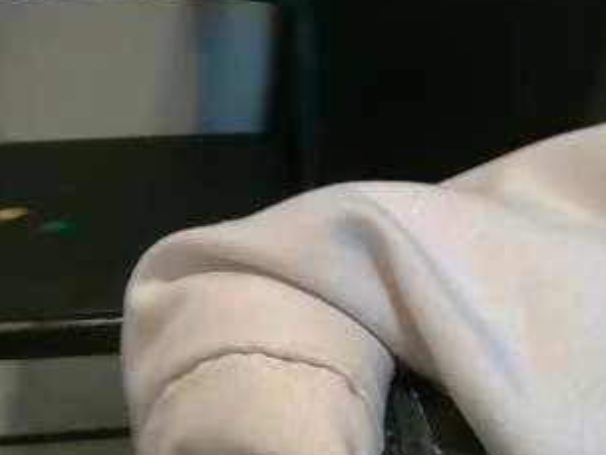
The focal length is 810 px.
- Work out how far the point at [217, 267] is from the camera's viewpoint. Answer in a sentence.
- The estimated depth of the point at [217, 267] from the camera is 10.7 centimetres.
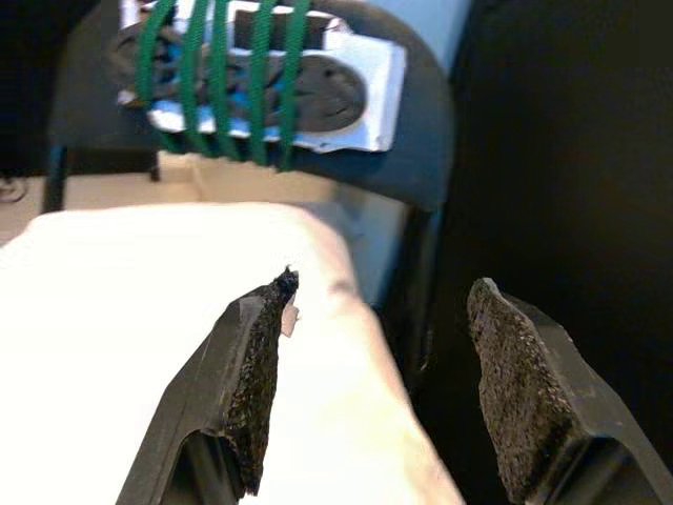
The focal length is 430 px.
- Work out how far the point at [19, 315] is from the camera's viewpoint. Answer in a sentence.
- The estimated depth of the point at [19, 315] from the camera is 26.8 centimetres.
